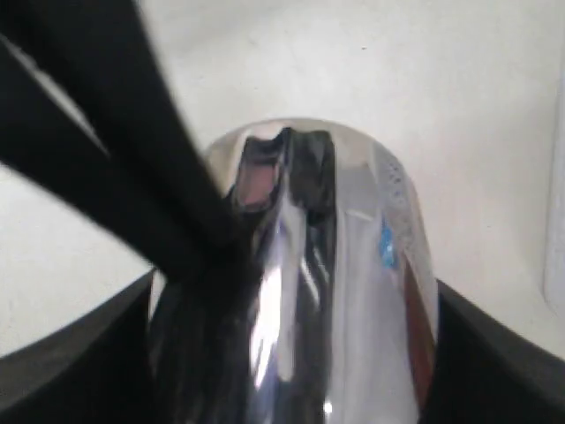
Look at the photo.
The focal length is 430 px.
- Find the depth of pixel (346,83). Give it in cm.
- I'd estimate 23.2 cm.
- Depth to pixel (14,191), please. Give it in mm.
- I'd say 243 mm.
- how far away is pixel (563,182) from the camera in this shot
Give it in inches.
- 9.2 in, roughly.
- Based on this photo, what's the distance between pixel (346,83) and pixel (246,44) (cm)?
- They're about 5.7 cm apart.
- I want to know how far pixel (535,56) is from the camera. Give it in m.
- Looks like 0.229 m.
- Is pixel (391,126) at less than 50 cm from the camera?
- yes
